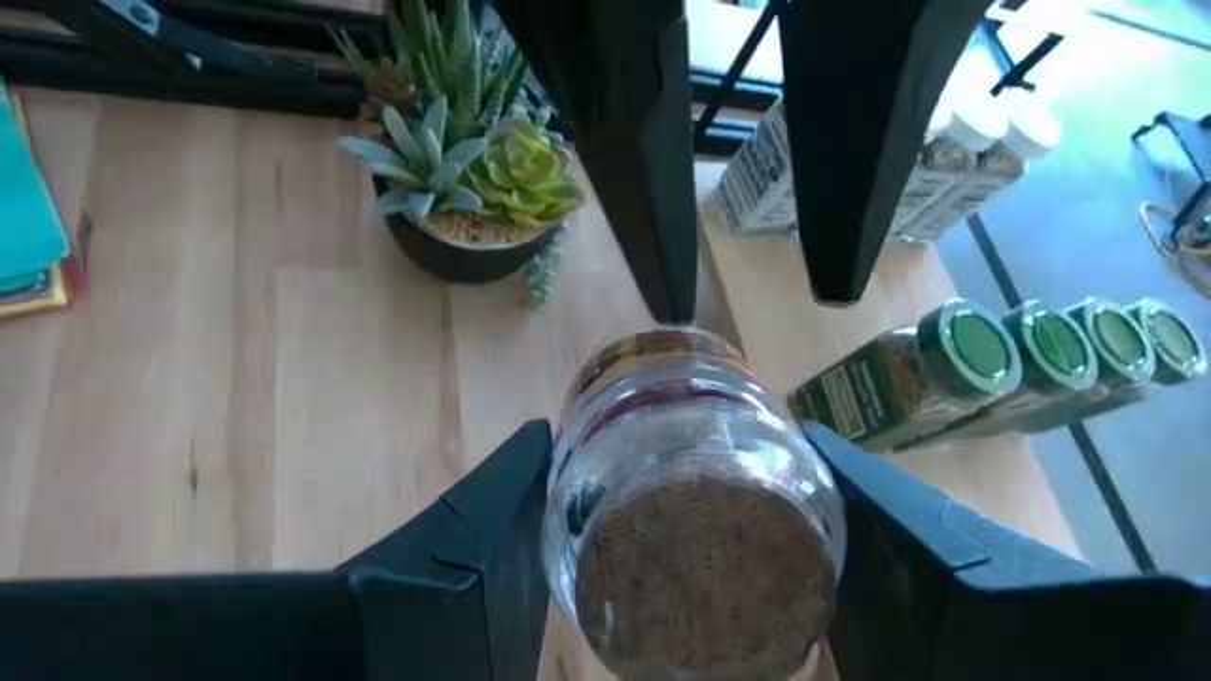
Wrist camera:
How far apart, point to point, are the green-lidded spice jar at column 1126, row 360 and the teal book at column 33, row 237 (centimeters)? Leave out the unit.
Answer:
50
